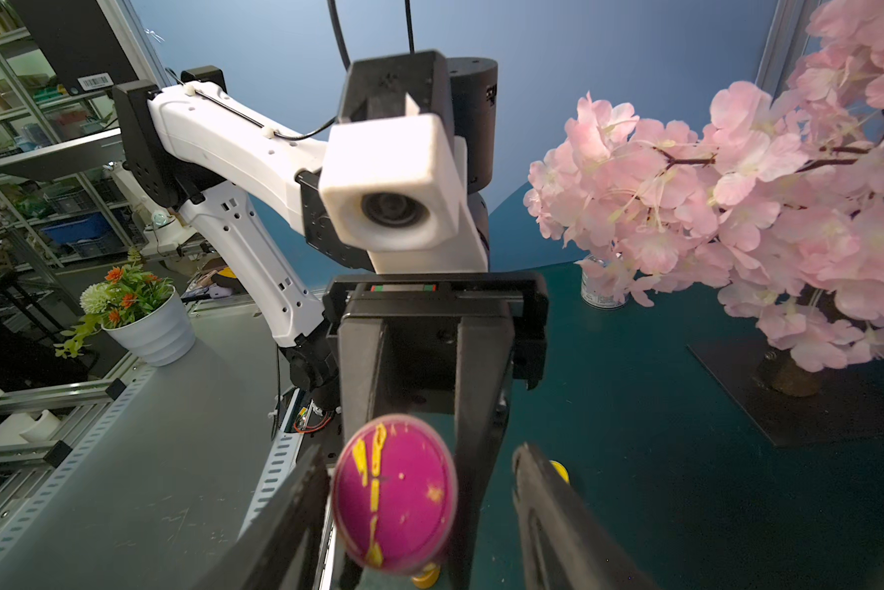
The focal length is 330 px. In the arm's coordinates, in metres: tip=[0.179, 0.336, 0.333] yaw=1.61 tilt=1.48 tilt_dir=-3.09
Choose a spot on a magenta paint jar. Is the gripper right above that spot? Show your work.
Magenta paint jar: pixel (396, 539)
Going straight down, the gripper lands: below the image
Offset right in the image ~ -0.004 m
Offset up in the image ~ -0.019 m (measured parallel to the ground, though from here the point appears above the landing spot)
Image right, in the arm's axes = (cos(yaw), sin(yaw)) = (cos(1.61), sin(1.61)) = (-0.039, 0.999)
Image up, in the arm's axes = (-sin(yaw), cos(yaw)) = (-0.999, -0.039)
Move = offset right * image right + offset up * image up = -0.004 * (-0.039, 0.999) + (-0.019) * (-0.999, -0.039) = (0.019, -0.003) m
New position = tip + move = (0.179, 0.336) + (0.019, -0.003) = (0.198, 0.333) m
Distance to move = sqrt(0.019**2 + (-0.003)**2) = 0.019 m
Lined up (within 0.02 m)? 0.019 < 0.02, so yes
